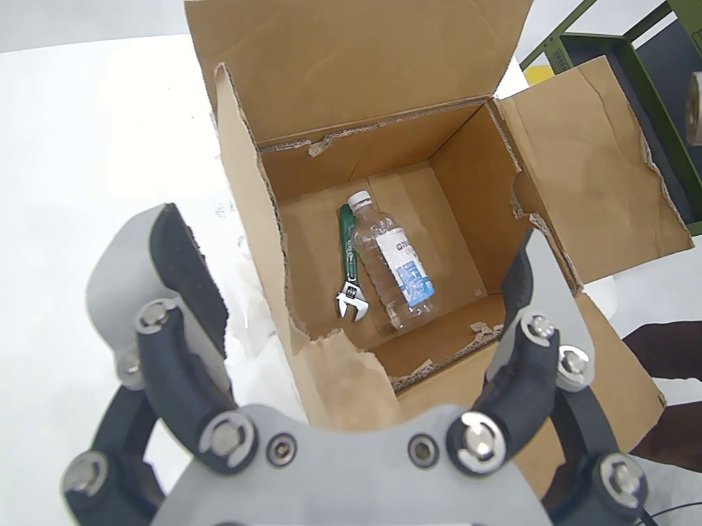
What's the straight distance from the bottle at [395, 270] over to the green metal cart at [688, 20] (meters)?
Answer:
Looks like 0.855 meters.
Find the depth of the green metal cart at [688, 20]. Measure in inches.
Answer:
Around 25.4 inches.
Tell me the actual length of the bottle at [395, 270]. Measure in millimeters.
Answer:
Approximately 190 millimeters.
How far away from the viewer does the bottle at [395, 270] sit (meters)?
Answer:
0.397 meters or so.
